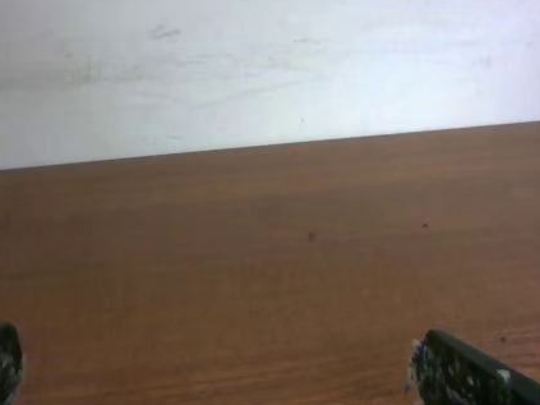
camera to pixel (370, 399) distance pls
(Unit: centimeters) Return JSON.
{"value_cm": 27.1}
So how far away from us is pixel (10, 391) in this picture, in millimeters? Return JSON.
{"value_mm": 85}
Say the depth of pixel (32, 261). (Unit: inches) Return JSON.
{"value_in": 15.6}
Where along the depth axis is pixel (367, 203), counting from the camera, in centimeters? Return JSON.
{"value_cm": 47.9}
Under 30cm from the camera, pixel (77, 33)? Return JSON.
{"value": false}
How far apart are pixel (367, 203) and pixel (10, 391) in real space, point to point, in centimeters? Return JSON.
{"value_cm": 42.9}
